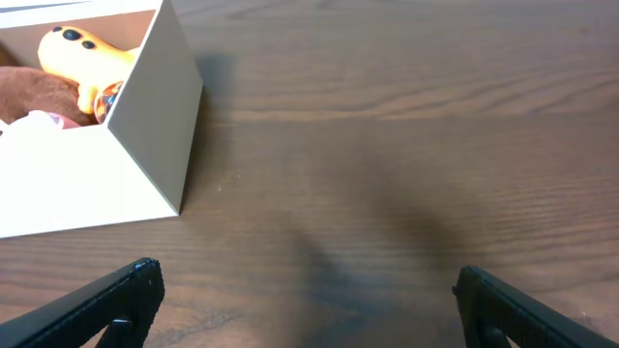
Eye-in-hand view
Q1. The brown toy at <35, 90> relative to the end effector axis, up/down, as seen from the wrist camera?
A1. Up by 28 millimeters

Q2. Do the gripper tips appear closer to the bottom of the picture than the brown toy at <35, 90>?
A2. Yep

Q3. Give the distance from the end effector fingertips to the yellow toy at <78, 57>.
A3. 307 millimeters

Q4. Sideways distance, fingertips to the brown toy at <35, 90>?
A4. Left by 220 millimeters

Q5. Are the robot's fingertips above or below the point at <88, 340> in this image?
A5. Above

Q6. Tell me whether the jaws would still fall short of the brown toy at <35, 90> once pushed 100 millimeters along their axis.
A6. Yep

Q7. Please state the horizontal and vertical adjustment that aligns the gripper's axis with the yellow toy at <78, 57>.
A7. Left by 205 millimeters; up by 50 millimeters

